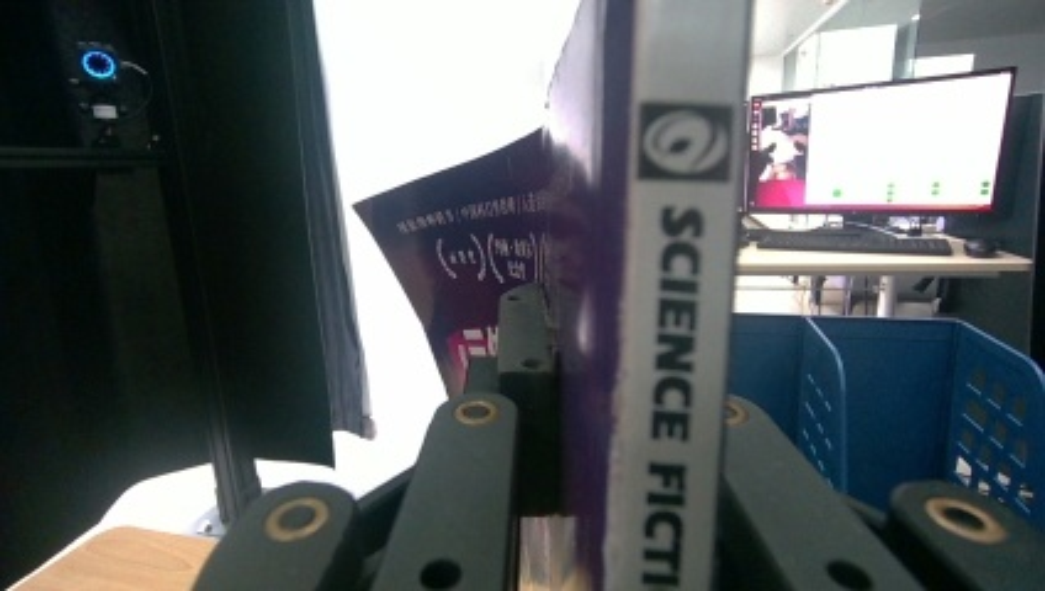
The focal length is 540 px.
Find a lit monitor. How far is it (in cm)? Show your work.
Position in the image: (881, 141)
Opposite edges: (881, 82), (881, 213)
Size in the image = 213 - 82 = 131 px
Real size ≈ 35.9 cm
Distance = focal length · real size / size in the image = 540 · 35.9 / 131 = 148.0 cm
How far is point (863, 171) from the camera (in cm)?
152.6
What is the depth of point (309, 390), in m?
1.484
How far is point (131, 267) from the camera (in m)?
1.344
